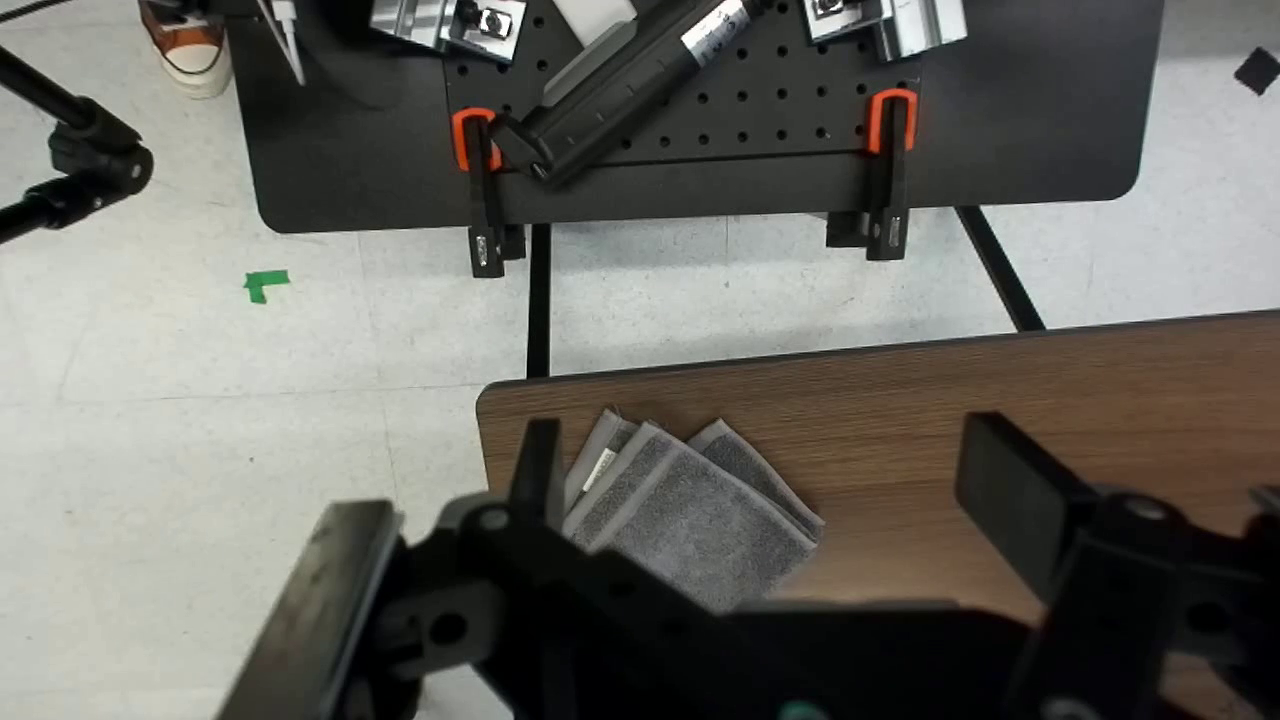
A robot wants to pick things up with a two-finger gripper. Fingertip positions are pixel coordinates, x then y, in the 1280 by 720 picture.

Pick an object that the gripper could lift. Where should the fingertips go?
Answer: [[854, 176], [915, 175]]

